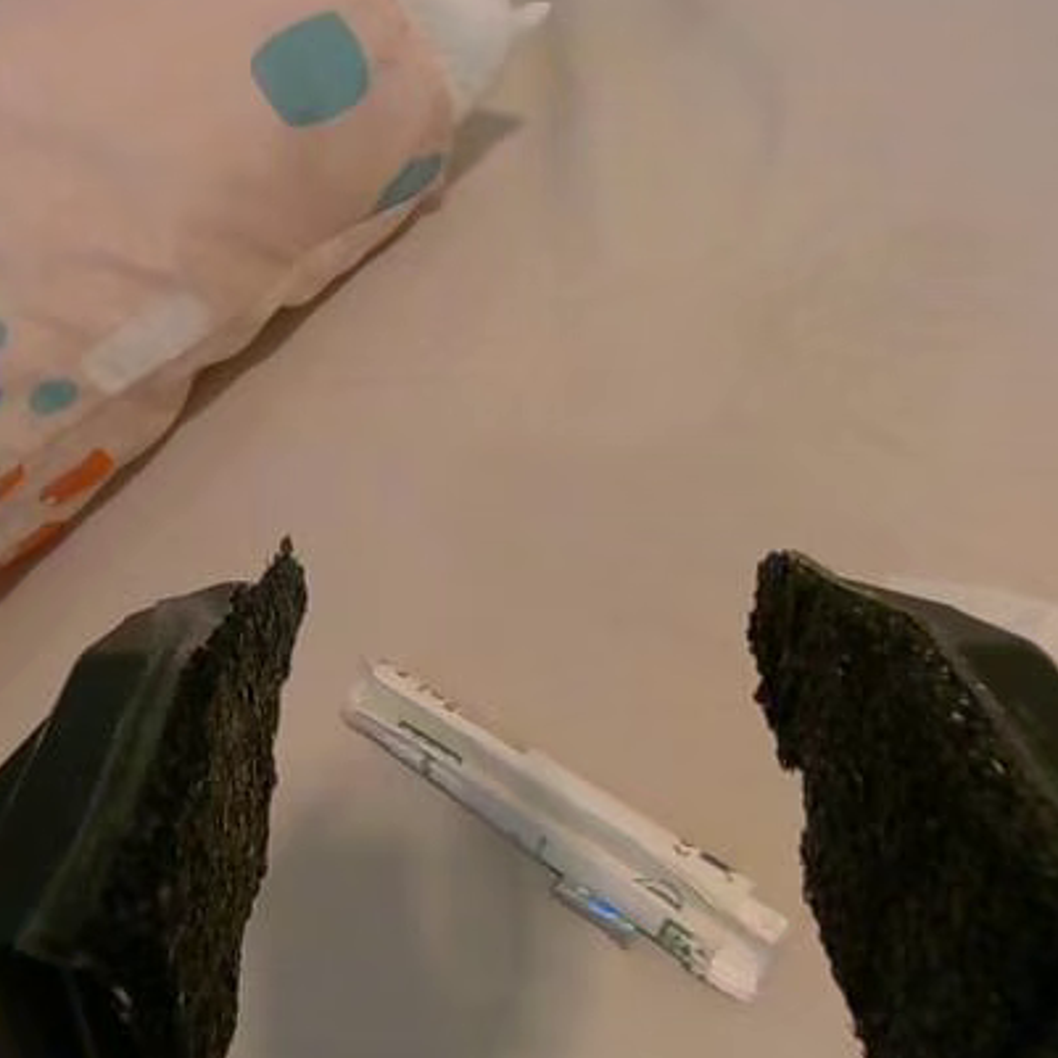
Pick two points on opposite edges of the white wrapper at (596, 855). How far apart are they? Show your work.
Actual span ≈ 14.6 cm
Endpoints: (345, 705), (771, 960)
Apparent span = √((771 - 345)² + (960 - 705)²) = 496 px
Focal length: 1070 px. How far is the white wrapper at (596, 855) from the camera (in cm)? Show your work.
Depth = focal length × actual span / apparent span = 1070 × 14.6 / 496 = 31.5 cm
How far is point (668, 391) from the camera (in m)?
0.386
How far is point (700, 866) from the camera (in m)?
0.294
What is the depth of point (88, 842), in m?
0.064
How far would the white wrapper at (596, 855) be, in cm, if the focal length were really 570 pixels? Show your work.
Depth = focal length × actual span / apparent span = 570 × 14.6 / 496 = 16.8 cm
